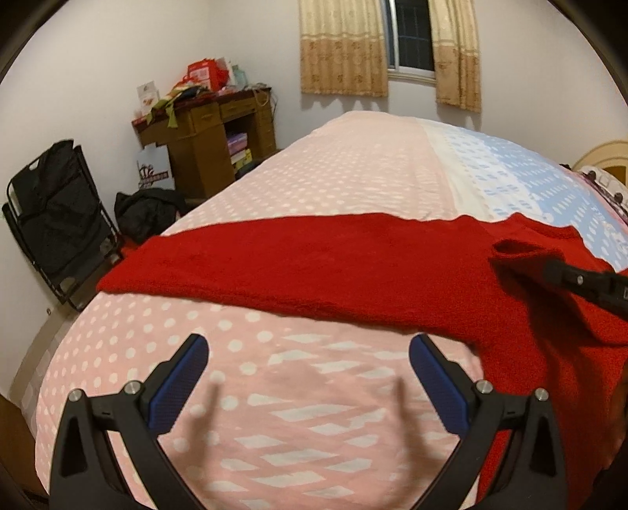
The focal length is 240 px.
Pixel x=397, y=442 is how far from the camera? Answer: Approx. 9.9 cm.
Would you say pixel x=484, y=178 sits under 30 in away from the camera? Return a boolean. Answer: True
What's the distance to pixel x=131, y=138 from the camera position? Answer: Approx. 123.8 cm.
